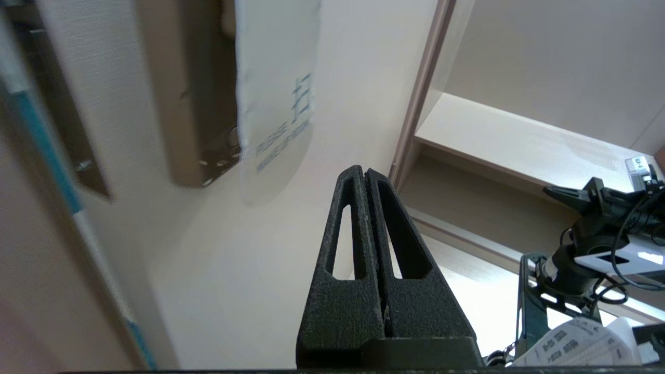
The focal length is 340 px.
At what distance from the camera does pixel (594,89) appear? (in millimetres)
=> 1227 millimetres.
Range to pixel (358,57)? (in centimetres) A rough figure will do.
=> 48 centimetres.
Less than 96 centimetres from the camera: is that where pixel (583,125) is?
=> Nope.
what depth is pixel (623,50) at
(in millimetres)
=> 1126 millimetres.
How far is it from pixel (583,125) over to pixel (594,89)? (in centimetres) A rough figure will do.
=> 14 centimetres.
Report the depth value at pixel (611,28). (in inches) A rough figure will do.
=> 44 inches.
